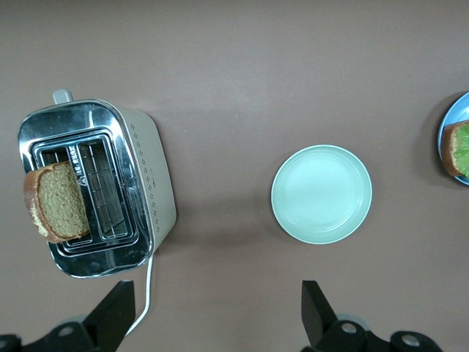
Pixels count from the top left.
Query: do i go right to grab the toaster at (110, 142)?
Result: No
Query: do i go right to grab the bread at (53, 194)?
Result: No
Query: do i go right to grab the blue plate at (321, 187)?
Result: Yes
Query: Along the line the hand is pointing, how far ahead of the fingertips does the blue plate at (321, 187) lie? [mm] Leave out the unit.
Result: 408
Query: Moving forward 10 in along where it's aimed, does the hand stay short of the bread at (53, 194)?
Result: No
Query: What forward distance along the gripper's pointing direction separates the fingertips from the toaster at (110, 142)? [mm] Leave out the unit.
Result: 227
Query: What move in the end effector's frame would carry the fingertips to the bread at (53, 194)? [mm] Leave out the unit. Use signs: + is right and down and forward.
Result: -232, -24, 209
